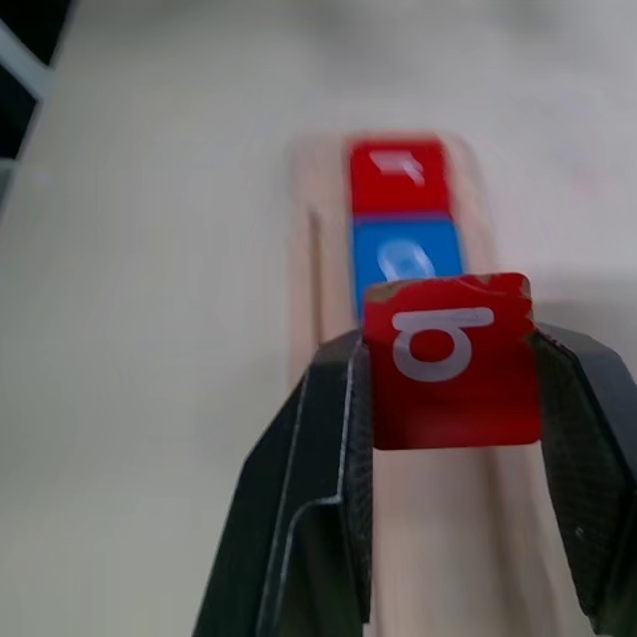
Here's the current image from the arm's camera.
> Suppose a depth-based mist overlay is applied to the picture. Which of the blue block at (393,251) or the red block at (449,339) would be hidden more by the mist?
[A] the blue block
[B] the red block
[A]
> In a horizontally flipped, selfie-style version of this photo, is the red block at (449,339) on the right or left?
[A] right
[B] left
[B]
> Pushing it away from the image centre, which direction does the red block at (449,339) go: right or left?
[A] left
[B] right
[B]
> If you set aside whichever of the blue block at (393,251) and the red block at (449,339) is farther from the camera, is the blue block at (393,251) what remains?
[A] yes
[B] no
[B]
